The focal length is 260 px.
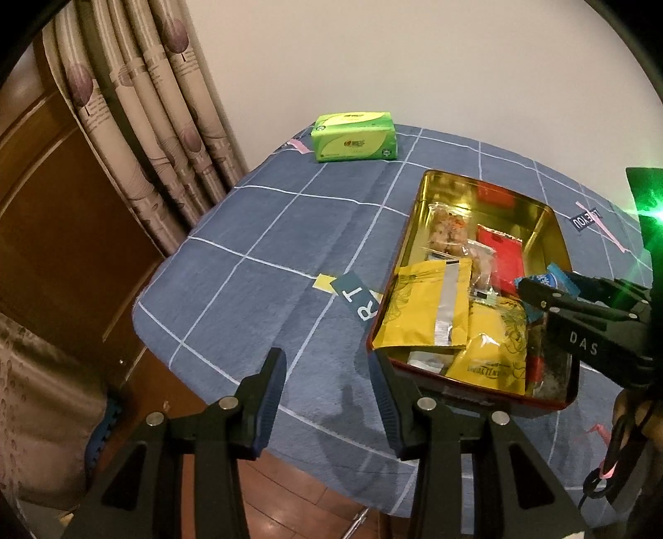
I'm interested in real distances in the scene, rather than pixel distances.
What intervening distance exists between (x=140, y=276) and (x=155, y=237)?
23.3 centimetres

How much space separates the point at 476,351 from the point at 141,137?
2.632 ft

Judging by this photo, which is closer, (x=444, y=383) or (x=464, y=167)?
(x=444, y=383)

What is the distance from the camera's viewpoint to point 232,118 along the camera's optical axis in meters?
0.650

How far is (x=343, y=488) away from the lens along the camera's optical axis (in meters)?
0.146

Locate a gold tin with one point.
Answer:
(553, 232)

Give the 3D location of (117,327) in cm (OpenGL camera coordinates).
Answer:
(-79.1, -15.7, -70.9)

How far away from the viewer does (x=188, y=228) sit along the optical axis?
0.736 metres

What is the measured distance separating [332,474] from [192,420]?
0.138 meters

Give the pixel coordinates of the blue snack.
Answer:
[555,282]

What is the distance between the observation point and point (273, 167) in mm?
413

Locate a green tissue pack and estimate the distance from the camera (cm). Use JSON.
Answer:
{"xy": [354, 137], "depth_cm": 34.6}

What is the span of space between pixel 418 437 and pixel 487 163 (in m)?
0.461

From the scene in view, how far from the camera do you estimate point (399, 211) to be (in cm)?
29.5

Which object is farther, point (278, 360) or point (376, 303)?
point (376, 303)

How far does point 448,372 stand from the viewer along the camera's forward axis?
0.507 ft

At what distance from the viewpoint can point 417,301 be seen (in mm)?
188

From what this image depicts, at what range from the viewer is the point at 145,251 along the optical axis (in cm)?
74.9

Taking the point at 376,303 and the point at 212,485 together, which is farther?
the point at 376,303

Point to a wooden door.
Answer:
(50, 216)

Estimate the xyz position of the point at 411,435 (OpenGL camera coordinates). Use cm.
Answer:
(2.5, -4.5, -6.4)

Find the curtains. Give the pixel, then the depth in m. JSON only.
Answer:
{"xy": [158, 137], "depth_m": 0.507}
